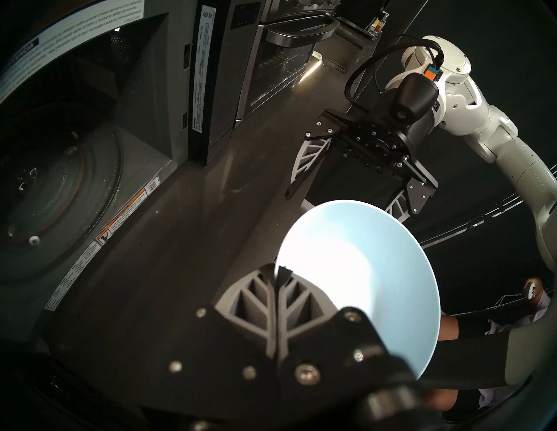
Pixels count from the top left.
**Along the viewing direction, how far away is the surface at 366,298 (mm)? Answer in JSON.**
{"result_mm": 165}

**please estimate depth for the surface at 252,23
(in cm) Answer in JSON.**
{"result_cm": 23.9}

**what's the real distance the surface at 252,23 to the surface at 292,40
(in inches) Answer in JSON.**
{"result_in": 3.6}

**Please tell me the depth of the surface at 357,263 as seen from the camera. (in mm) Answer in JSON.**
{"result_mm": 169}

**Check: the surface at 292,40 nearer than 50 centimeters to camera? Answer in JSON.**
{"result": true}

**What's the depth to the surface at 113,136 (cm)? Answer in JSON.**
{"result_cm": 31.3}

